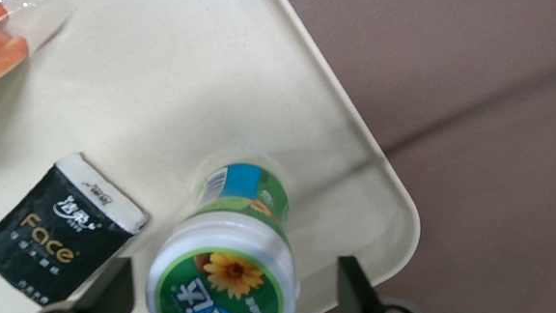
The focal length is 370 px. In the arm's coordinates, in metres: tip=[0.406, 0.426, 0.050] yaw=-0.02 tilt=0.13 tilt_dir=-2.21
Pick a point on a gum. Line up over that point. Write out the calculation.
Gum: pixel (224, 284)
Going straight down, the gripper lands at: (238, 262)
Error right in the picture ≈ -0.001 m
Error up in the picture ≈ 0.006 m, ignoring height (the point only appears below the landing spot because of the viewpoint)
Picture right, in the arm's axes = (cos(yaw), sin(yaw)) = (cos(-0.02), sin(-0.02)) = (1.000, -0.020)
Picture up, in the arm's axes = (-sin(yaw), cos(yaw)) = (0.020, 1.000)
Move = error right * picture right + error up * picture up = -0.001 * (1.000, -0.020) + 0.006 * (0.020, 1.000) = (-0.001, 0.006) m
Target = tip + move = (0.406, 0.426) + (-0.001, 0.006) = (0.405, 0.432) m
Length of the move = sqrt((-0.001)^2 + 0.006^2) = 0.006 m
Lined up before moving (within 0.02 m)? 0.006 < 0.02, so yes
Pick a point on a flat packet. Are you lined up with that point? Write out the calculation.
Flat packet: pixel (61, 226)
Going straight down, the gripper lands at: (238, 262)
Error right in the picture ≈ -0.095 m
Error up in the picture ≈ 0.000 m
Picture right, in the arm's axes = (cos(yaw), sin(yaw)) = (cos(-0.02), sin(-0.02)) = (1.000, -0.020)
Picture up, in the arm's axes = (-sin(yaw), cos(yaw)) = (0.020, 1.000)
Move = error right * picture right + error up * picture up = -0.095 * (1.000, -0.020) + 0.000 * (0.020, 1.000) = (-0.095, 0.002) m
Target = tip + move = (0.406, 0.426) + (-0.095, 0.002) = (0.311, 0.428) m
Length of the move = sqrt((-0.095)^2 + 0.002^2) = 0.095 m
Lined up (within 0.02 m)? 0.095 >= 0.02, so no
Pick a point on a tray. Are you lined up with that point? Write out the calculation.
Tray: pixel (191, 47)
Going straight down, the gripper lands at: (238, 262)
Error right in the picture ≈ -0.029 m
Error up in the picture ≈ 0.087 m
Picture right, in the arm's axes = (cos(yaw), sin(yaw)) = (cos(-0.02), sin(-0.02)) = (1.000, -0.020)
Picture up, in the arm's axes = (-sin(yaw), cos(yaw)) = (0.020, 1.000)
Move = error right * picture right + error up * picture up = -0.029 * (1.000, -0.020) + 0.087 * (0.020, 1.000) = (-0.027, 0.088) m
Target = tip + move = (0.406, 0.426) + (-0.027, 0.088) = (0.379, 0.514) m
Length of the move = sqrt((-0.027)^2 + 0.088^2) = 0.092 m
Lined up (within 0.02 m)? 0.092 >= 0.02, so no
